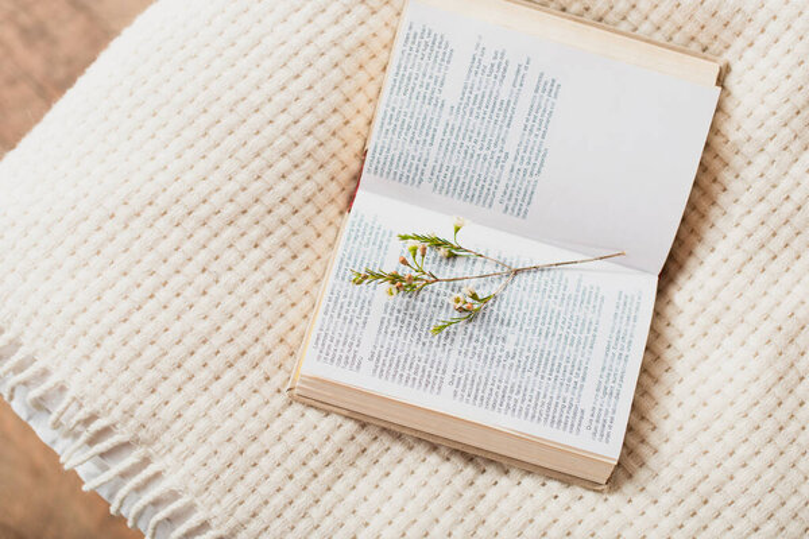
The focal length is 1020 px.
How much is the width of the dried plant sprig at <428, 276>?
6.2 cm
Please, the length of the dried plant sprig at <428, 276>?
15.5 cm
